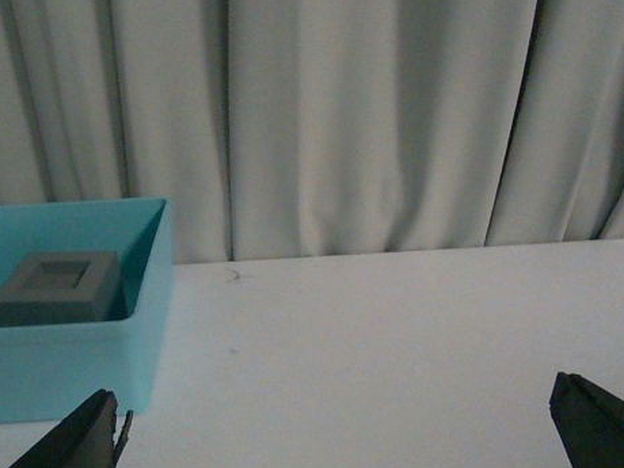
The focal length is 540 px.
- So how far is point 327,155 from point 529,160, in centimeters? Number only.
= 23.4
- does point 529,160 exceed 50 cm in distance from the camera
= yes
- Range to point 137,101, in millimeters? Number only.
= 556
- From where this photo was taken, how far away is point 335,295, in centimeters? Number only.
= 61.5
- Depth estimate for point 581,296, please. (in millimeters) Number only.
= 621
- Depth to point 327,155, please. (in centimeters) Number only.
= 63.7
